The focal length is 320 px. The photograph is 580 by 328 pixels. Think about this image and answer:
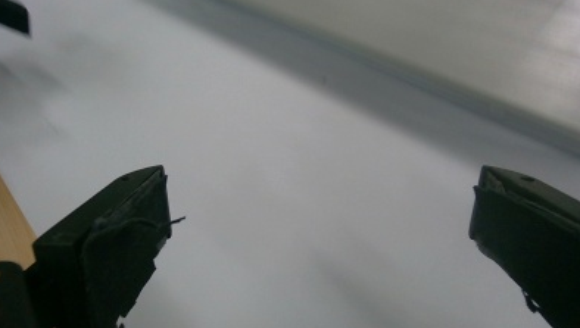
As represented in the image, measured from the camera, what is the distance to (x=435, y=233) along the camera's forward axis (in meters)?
0.168

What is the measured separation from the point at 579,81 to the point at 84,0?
1.515 feet

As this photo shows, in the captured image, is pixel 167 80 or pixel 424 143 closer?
pixel 424 143

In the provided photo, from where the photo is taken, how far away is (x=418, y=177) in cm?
18.8

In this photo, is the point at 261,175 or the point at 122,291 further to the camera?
the point at 261,175

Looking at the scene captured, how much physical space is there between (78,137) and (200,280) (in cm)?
15.1

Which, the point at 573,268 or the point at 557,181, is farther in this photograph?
the point at 557,181

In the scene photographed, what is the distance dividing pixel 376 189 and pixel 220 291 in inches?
4.01

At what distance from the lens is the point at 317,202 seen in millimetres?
185

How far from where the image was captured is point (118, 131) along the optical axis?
234 mm

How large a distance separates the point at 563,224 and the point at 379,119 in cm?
15.6

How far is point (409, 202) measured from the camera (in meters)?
0.179

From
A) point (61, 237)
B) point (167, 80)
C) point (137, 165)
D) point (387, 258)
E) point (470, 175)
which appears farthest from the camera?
point (167, 80)

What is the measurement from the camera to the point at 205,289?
0.165m

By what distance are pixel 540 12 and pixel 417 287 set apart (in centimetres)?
23.5

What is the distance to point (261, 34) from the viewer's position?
11.14 inches

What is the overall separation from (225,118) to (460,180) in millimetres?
157

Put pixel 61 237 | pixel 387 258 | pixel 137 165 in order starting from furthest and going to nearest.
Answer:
pixel 137 165, pixel 387 258, pixel 61 237

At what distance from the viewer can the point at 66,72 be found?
281 mm

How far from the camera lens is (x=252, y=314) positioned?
156mm

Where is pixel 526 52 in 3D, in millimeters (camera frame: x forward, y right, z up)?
(217, 163, 77)

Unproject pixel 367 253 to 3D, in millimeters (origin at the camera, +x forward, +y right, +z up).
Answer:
(166, 40, -46)

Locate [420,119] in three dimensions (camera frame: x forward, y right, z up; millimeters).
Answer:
(211, 86, 29)
